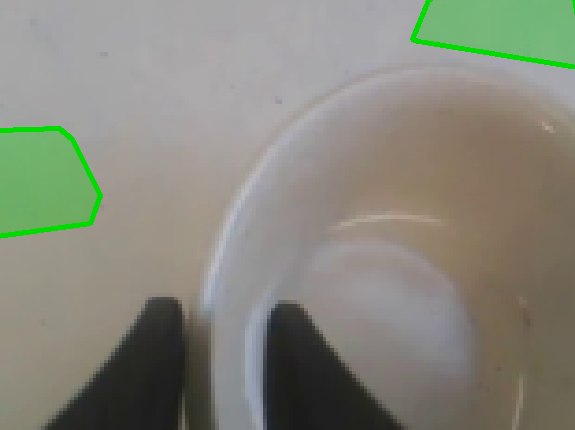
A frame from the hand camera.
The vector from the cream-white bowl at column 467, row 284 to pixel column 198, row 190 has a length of 7.7 centimeters.
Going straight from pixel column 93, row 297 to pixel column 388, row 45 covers 11.9 centimeters.
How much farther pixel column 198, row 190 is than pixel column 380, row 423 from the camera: 10.8 centimeters.
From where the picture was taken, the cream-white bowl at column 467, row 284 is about 17.5 centimeters away.
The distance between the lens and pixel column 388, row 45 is 22.1 centimeters.
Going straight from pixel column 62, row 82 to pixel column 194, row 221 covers 5.5 centimeters.
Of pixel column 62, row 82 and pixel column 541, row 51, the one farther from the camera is pixel column 541, row 51.
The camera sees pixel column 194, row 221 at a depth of 19.4 centimeters.
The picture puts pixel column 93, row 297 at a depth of 18.4 centimeters.
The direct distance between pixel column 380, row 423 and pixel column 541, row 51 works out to 18.0 centimeters.
